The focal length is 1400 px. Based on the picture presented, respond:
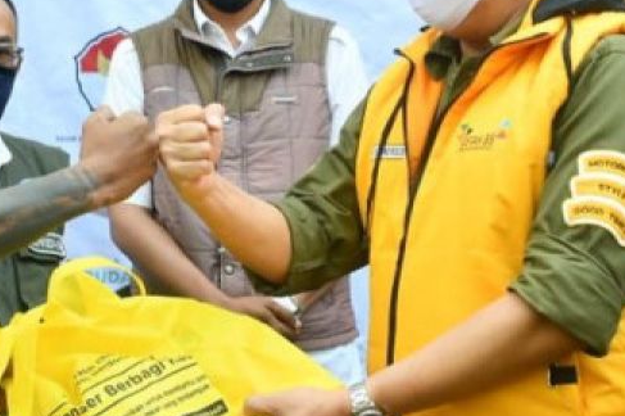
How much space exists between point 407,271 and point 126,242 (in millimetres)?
1566

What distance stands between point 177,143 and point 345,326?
143 cm

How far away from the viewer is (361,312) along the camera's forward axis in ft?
14.9

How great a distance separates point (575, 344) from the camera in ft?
6.46

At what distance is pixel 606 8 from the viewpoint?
2.14 meters

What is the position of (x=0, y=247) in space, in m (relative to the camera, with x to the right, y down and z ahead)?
(-0.49, 0.06, 2.16)

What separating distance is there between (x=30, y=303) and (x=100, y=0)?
61.6 inches

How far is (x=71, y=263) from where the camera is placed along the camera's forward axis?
2.28 metres

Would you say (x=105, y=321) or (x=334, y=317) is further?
(x=334, y=317)

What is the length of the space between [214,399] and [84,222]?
2181 millimetres

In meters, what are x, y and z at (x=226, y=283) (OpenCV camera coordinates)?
(-0.22, 0.19, 3.55)

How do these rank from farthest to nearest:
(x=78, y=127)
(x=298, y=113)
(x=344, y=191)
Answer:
1. (x=78, y=127)
2. (x=298, y=113)
3. (x=344, y=191)

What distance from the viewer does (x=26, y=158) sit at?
314cm

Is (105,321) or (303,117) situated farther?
(303,117)

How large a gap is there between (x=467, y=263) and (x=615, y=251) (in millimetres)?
223

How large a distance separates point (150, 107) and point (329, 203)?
1.23m

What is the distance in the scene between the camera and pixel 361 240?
8.32 ft

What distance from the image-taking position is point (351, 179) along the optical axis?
2.49 m

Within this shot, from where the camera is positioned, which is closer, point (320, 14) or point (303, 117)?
point (303, 117)

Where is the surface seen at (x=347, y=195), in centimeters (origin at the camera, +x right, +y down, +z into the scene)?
(6, -2, 250)

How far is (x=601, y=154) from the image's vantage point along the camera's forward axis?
1.94 meters

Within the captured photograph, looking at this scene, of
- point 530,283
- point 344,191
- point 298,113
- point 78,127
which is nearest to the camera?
point 530,283

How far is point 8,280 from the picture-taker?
2.94m
